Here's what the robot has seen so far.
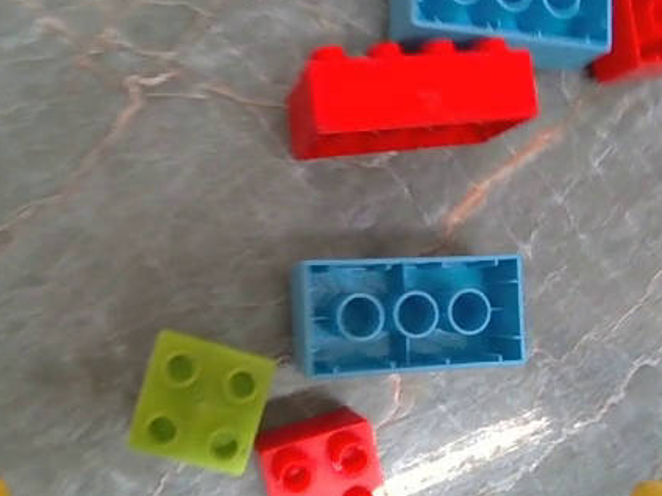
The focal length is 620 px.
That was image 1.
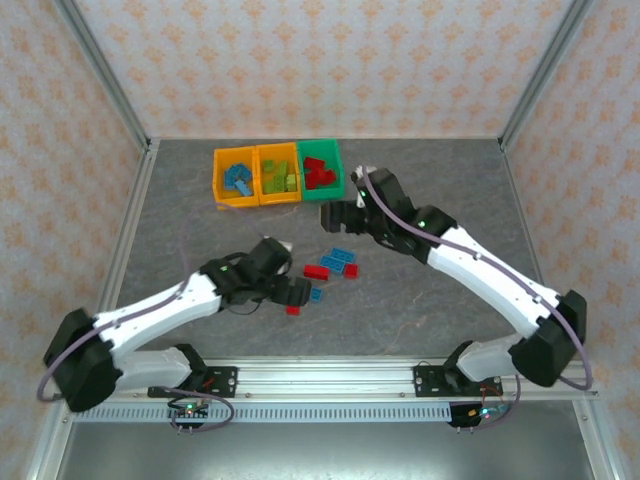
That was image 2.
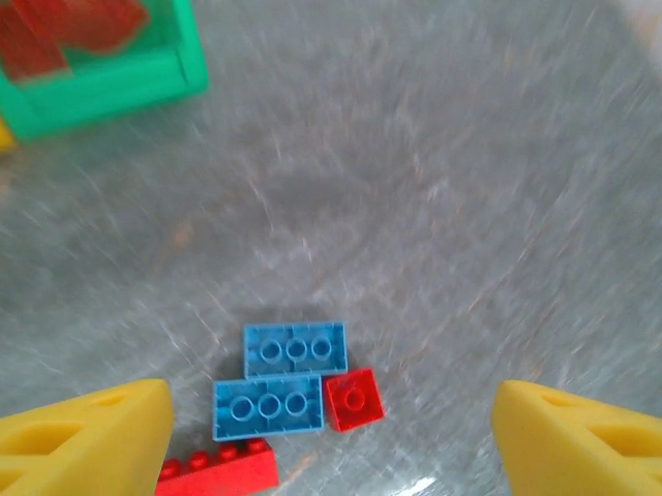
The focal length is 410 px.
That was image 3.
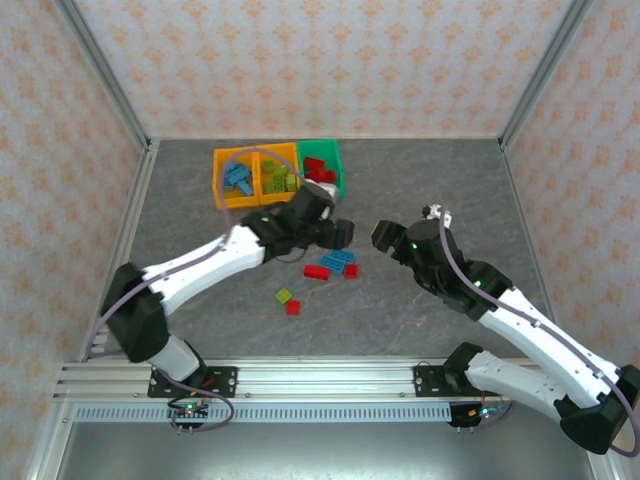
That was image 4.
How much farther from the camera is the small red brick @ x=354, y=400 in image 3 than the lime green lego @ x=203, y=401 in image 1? 3.8 in
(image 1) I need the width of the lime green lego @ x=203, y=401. 1.2 in
